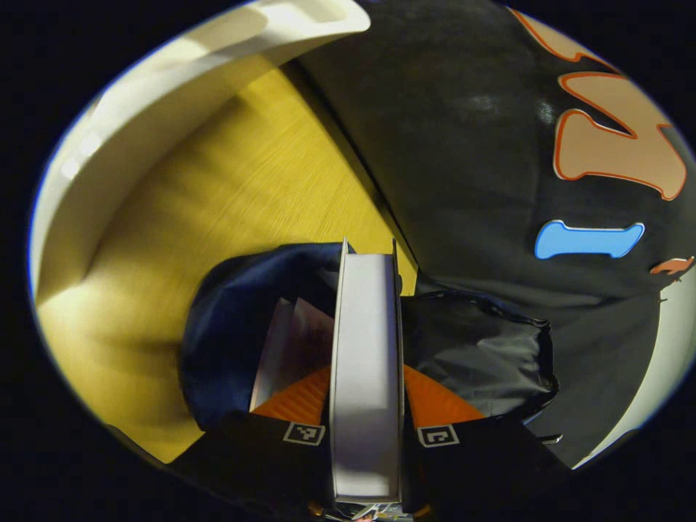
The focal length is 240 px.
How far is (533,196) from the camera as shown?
0.271m

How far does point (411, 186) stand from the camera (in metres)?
0.372

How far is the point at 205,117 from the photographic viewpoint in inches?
6.02

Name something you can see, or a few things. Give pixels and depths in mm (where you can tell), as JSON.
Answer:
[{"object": "dark blue schoolbag", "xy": [227, 326]}, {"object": "yellow wooden table", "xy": [234, 181], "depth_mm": 202}, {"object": "white curved bookshelf panel", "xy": [147, 116]}, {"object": "thick book", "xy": [366, 341], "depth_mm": 114}]

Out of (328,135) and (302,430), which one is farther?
(328,135)

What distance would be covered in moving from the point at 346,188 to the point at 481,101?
261 mm

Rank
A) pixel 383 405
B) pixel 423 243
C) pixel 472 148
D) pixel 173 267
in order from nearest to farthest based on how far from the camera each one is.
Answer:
pixel 383 405 < pixel 173 267 < pixel 472 148 < pixel 423 243

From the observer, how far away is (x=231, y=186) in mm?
200

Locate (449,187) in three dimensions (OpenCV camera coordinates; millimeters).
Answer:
(164, -139, 338)

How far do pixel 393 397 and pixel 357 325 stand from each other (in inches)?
1.87

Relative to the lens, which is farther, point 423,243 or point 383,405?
point 423,243

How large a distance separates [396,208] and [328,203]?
6.79 inches

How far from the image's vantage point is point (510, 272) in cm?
51.5

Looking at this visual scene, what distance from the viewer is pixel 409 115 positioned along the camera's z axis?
0.786ft

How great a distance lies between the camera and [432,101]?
20.4 cm

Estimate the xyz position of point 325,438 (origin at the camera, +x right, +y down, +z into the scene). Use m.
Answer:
(-0.011, 0.073, 0.061)

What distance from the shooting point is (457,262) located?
56.9 cm

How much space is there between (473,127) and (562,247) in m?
0.368
